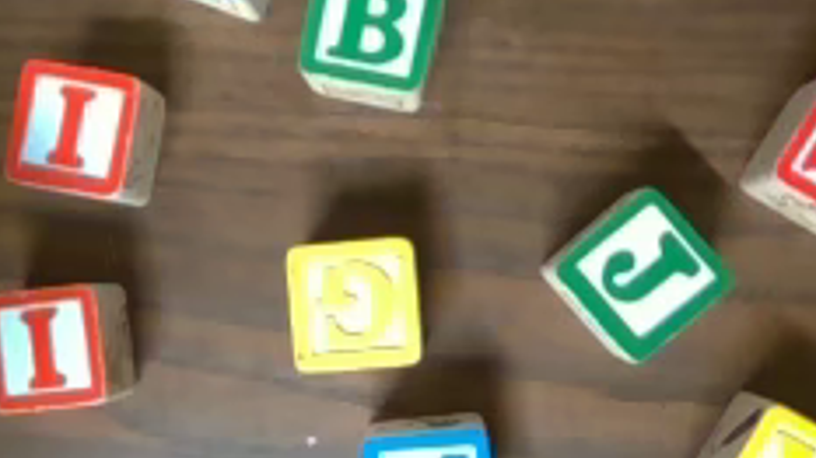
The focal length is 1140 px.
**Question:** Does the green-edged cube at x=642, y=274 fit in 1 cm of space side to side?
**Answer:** No.

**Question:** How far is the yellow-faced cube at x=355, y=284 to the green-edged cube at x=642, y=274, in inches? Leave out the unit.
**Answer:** 2.6

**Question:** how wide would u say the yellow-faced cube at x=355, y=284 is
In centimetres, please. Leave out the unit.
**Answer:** 3.0

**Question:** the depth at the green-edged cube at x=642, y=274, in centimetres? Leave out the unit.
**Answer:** 25.9

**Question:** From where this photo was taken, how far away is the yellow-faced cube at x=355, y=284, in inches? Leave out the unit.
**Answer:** 10.6

